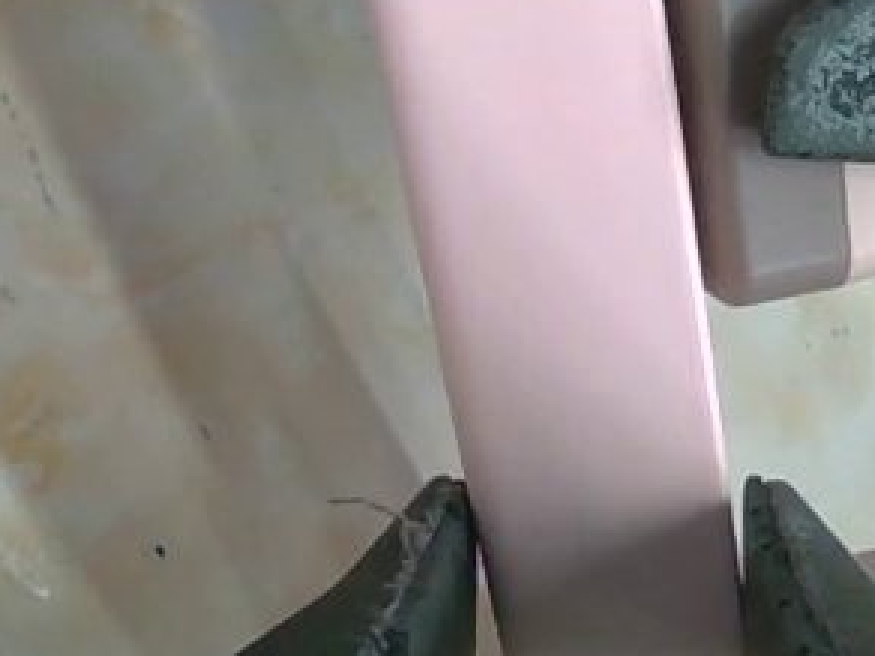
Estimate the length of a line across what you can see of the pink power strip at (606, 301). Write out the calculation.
Physical span: about 2.6 cm
Edges: (439, 337), (700, 282)
Apparent span = sqrt((700 - 439)^2 + (337 - 282)^2) = 267 px
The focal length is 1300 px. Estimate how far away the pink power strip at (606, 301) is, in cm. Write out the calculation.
Distance from the camera = focal length * physical span / apparent span = 1300 * 2.6 / 267 = 12.7 cm
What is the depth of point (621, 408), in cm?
12.9
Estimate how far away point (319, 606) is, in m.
0.104
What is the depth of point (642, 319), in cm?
12.7
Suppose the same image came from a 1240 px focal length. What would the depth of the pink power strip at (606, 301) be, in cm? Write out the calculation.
Distance from the camera = focal length * physical span / apparent span = 1240 * 2.6 / 267 = 12.1 cm
